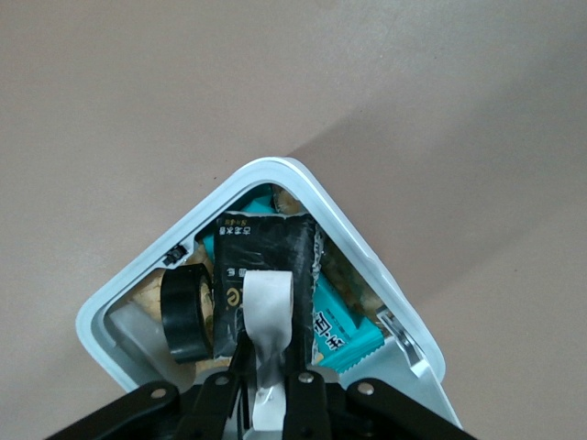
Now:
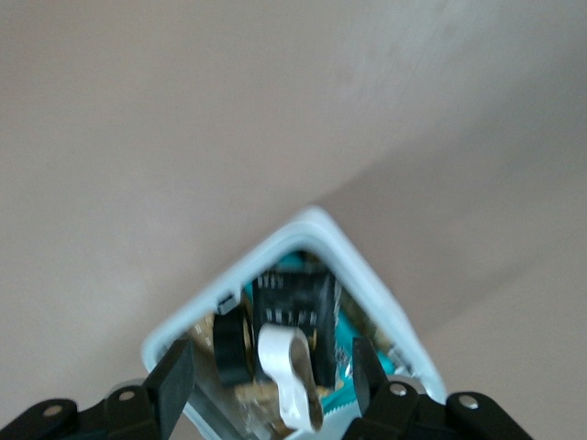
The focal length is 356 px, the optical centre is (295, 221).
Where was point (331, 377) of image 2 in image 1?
[309, 348]
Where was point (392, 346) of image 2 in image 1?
[381, 309]
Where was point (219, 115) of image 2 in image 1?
[178, 47]
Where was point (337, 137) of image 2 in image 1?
[318, 72]
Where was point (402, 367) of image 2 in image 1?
[392, 334]
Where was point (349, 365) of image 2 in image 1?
[332, 332]
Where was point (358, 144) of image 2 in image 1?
[341, 81]
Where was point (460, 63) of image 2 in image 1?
out of view
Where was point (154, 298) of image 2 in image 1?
[109, 268]
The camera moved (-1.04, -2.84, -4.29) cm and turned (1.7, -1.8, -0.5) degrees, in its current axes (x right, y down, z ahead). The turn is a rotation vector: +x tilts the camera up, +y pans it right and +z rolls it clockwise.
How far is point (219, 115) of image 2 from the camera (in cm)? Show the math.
Match in image 1: (178, 47)
Lens distortion: small
Without the rotation = (178, 47) rotated by (-1.7, 1.8, 0.5) degrees = (193, 61)
Disparity in y = 61 - 115 = -54 px
Pixels from centre = 61 - 221 = -160 px
Depth = (focal length * move down - pixels from centre * move ahead) / disparity = (356 * (-2.84) - (-160) * (-4.29)) / (-54) = (-1011.04 - 686.4) / (-54) = -1697.44 / (-54) = 31.4 cm
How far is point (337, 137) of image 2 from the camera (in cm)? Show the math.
Match in image 1: (318, 72)
Lens distortion: small
Without the rotation = (318, 72) rotated by (-1.7, 1.8, 0.5) degrees = (330, 84)
Disparity in y = 84 - 137 = -53 px
Pixels from centre = 84 - 221 = -137 px
Depth = (focal length * move down - pixels from centre * move ahead) / disparity = (356 * (-2.84) - (-137) * (-4.29)) / (-53) = (-1011.04 - 587.73) / (-53) = -1598.77 / (-53) = 30.2 cm
